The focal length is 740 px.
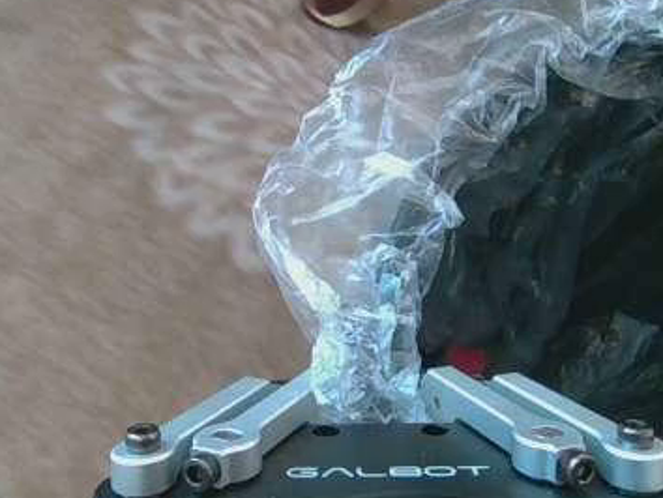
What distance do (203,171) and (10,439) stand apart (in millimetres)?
273

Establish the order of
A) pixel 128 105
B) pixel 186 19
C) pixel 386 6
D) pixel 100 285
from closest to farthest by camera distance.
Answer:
pixel 100 285 → pixel 128 105 → pixel 186 19 → pixel 386 6

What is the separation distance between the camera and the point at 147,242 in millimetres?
580

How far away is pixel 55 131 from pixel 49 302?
16.6cm

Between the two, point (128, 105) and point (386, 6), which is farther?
point (386, 6)

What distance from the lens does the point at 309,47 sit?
80.3 cm

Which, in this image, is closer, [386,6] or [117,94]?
[117,94]

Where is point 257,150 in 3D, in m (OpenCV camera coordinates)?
(-0.069, -0.092, 0.681)

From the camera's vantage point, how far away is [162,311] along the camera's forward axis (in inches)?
21.65

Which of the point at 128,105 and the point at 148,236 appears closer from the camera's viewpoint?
the point at 148,236

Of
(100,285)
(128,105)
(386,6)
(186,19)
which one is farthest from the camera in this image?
(386,6)

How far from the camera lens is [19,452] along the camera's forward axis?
18.12 inches

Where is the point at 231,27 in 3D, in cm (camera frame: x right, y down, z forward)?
(-10.8, -23.9, 77.7)

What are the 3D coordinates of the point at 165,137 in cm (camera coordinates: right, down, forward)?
(-14.8, -10.0, 65.2)

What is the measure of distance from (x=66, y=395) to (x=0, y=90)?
0.932 ft

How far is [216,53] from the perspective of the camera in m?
0.74

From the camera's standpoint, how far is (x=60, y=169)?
592mm

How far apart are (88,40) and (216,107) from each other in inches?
5.45

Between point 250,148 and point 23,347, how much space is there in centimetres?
27.4

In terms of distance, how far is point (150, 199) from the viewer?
606 mm

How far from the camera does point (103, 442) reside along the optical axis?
1.576 ft

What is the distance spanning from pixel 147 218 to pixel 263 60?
0.25m

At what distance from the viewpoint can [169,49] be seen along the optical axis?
2.365 ft
